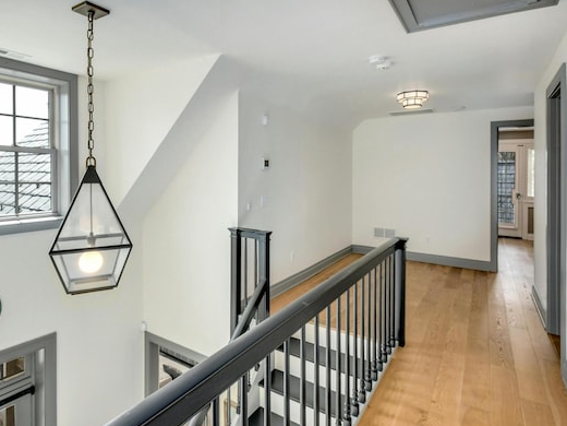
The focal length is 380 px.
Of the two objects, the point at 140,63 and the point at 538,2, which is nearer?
the point at 538,2

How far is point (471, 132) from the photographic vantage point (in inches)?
222

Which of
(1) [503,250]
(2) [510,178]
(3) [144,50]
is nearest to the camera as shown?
(3) [144,50]

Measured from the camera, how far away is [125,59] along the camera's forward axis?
324cm

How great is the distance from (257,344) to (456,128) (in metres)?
5.50

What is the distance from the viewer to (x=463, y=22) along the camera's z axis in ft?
8.27

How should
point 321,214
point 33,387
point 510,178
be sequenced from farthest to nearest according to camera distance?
point 510,178
point 321,214
point 33,387

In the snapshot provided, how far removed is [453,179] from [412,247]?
1.21 meters

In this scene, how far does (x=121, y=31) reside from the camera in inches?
103

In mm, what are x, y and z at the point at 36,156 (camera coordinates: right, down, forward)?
(-2500, -567, 3738)

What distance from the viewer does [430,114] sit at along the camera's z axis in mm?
5881

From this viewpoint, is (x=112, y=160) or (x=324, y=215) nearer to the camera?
(x=112, y=160)

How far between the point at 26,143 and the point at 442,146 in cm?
540

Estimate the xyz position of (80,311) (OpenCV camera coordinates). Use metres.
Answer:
(-2.17, 1.05, 3.94)

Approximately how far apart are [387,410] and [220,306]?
82.0 inches

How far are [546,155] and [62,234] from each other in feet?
13.2

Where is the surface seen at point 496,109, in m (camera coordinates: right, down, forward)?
(2.92, -1.41, 5.43)

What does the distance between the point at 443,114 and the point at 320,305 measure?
16.7ft

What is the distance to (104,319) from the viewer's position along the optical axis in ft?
13.7

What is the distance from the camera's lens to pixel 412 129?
6071 millimetres

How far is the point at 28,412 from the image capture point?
12.1 ft

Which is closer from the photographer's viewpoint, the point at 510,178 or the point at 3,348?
the point at 3,348

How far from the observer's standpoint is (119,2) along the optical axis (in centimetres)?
222
